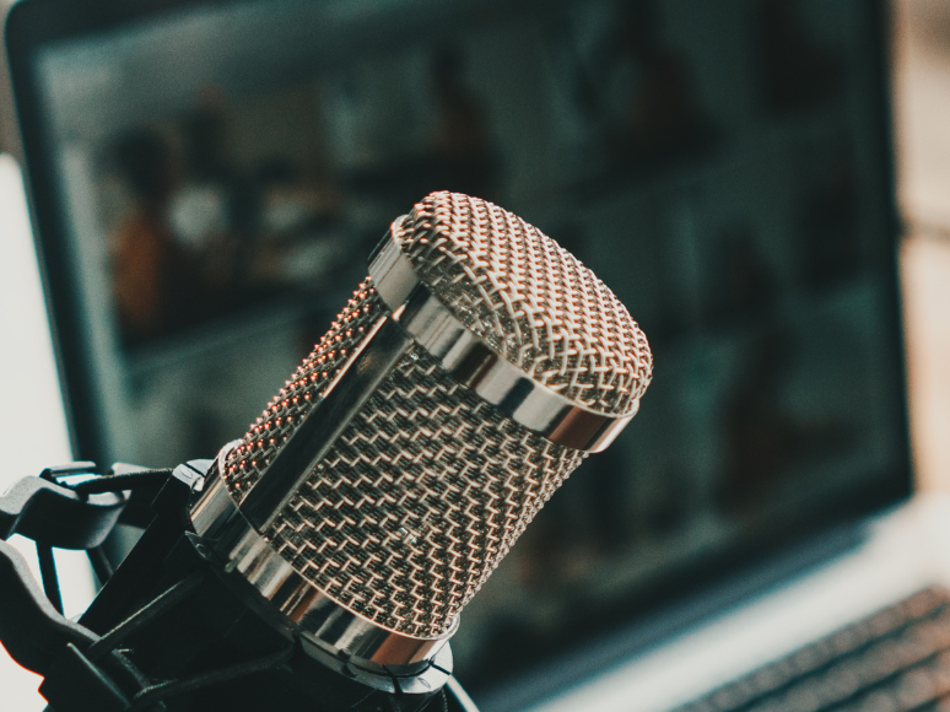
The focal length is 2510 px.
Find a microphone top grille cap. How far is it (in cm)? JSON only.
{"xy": [436, 431], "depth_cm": 40.3}
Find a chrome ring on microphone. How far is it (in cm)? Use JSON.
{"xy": [297, 587], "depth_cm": 41.6}
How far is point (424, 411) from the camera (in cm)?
40.3
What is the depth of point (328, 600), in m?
0.417
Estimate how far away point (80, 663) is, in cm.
41.0
